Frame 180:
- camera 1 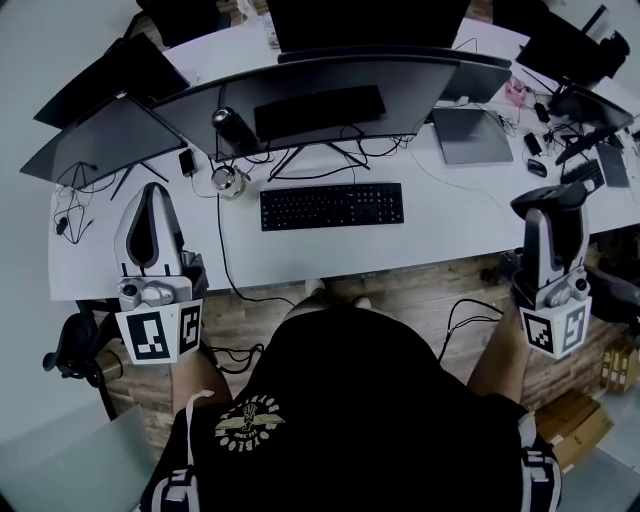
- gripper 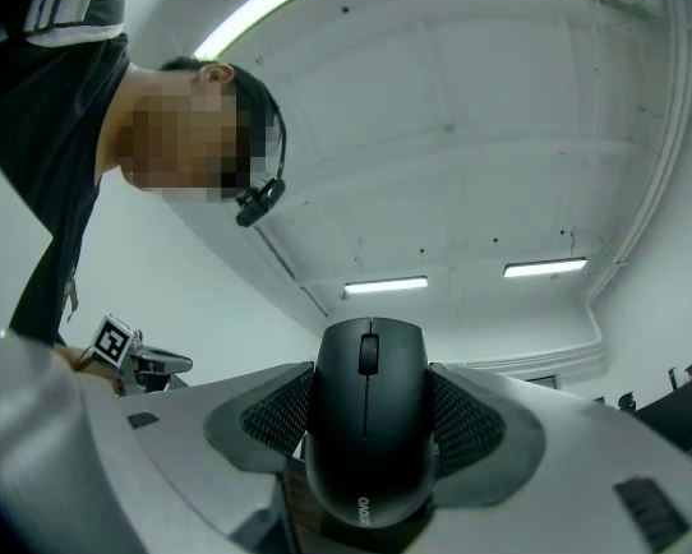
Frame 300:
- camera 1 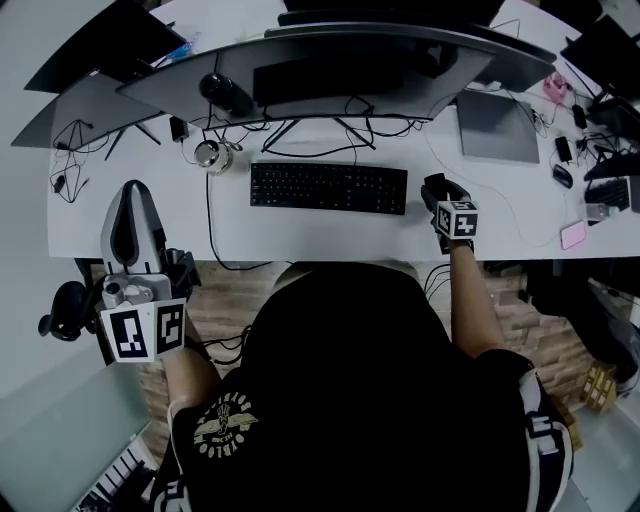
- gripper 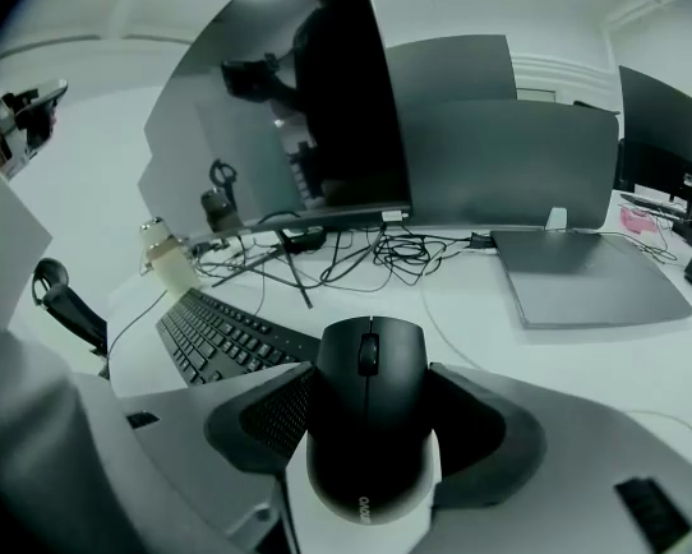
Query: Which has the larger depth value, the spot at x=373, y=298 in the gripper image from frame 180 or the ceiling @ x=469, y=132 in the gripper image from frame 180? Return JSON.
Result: {"result": "spot at x=373, y=298 in the gripper image from frame 180"}
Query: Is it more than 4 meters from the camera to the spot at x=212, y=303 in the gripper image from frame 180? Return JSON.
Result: {"result": false}
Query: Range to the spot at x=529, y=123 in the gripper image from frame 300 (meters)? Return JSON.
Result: {"result_m": 0.51}
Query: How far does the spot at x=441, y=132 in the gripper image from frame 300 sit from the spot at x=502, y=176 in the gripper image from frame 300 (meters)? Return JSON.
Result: {"result_m": 0.40}
